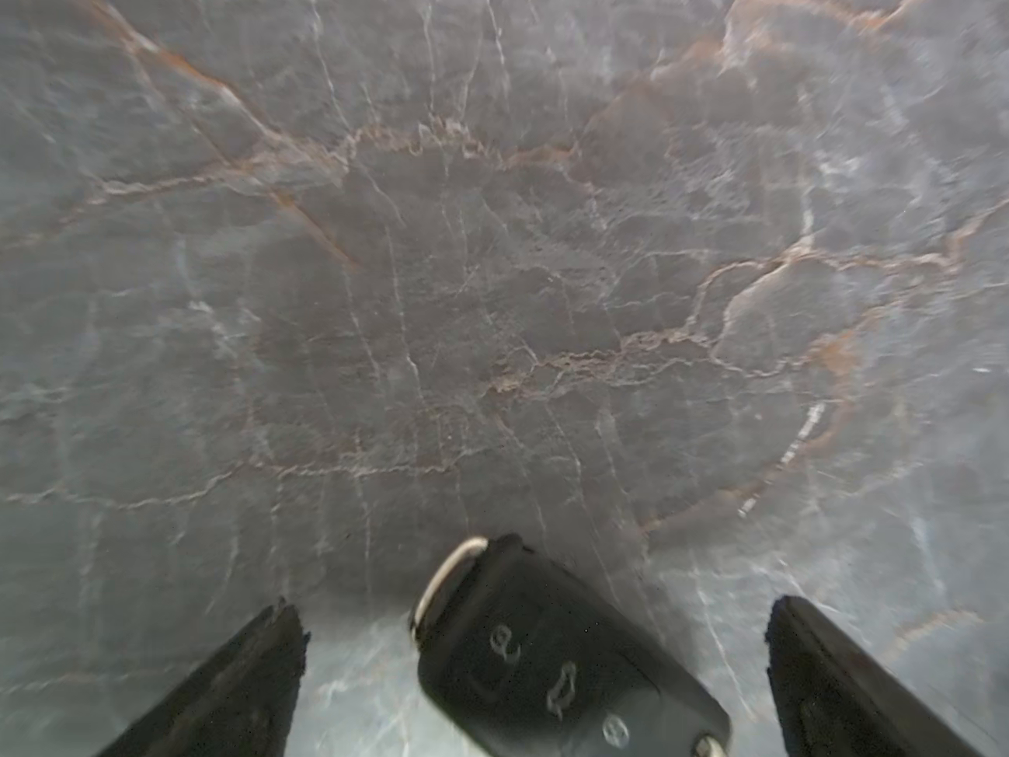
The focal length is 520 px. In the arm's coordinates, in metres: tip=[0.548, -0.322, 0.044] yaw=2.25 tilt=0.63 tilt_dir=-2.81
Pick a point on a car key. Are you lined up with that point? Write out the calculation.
Car key: at (566, 694)
Spot straight below the gripper: (534, 633)
Offset right in the picture ≈ 0.006 m
Offset up in the picture ≈ -0.010 m
Picture right, in the arm's axes = (cos(yaw), sin(yaw)) = (cos(2.25), sin(2.25)) = (-0.628, 0.778)
Picture up, in the arm's axes = (-sin(yaw), cos(yaw)) = (-0.778, -0.628)
Move = offset right * picture right + offset up * picture up = 0.006 * (-0.628, 0.778) + (-0.010) * (-0.778, -0.628) = (0.004, 0.011) m
Goal = tip + move = (0.548, -0.322) + (0.004, 0.011) = (0.552, -0.311) m
Length of the move = sqrt(0.004^2 + 0.011^2) = 0.012 m
Lined up (within 0.02 m)? 0.012 < 0.02, so yes
